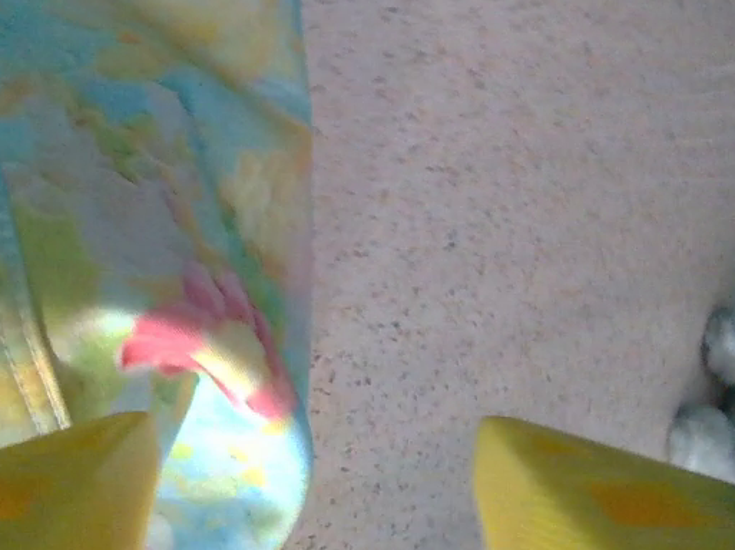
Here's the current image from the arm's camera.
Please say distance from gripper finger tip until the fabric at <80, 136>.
0.085 m.
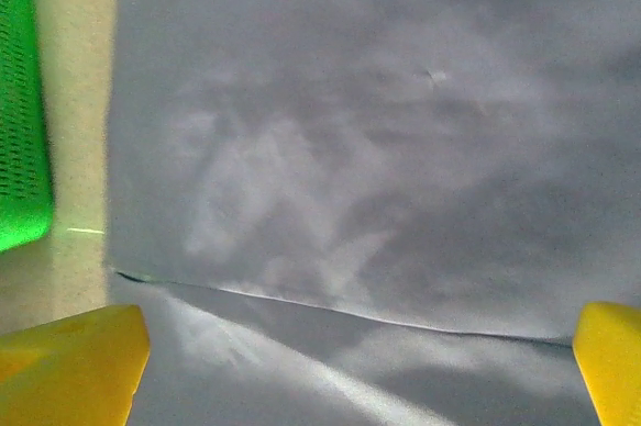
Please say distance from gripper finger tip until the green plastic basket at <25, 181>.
0.440 m.
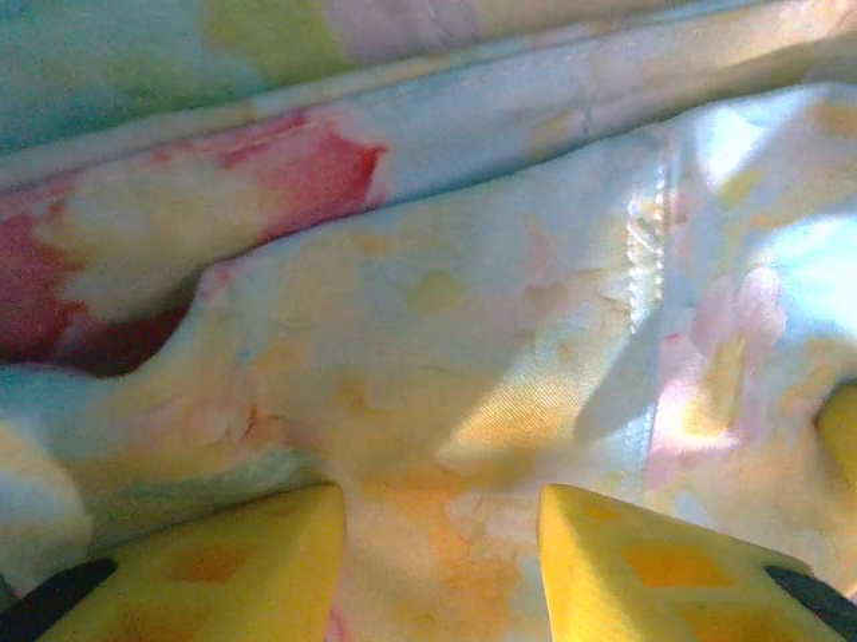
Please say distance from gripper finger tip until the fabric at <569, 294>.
0.046 m.
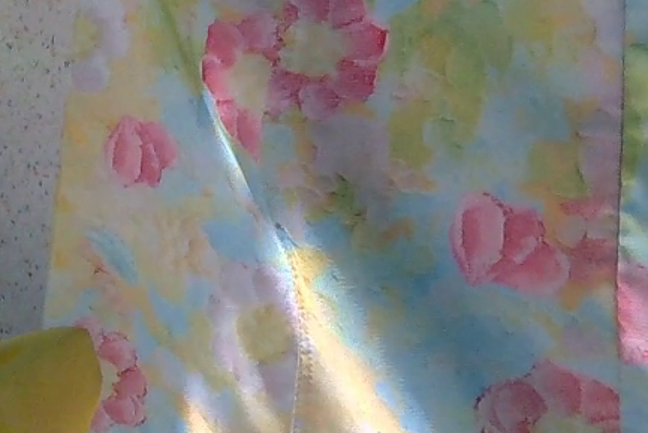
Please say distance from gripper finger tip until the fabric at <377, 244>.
0.102 m.
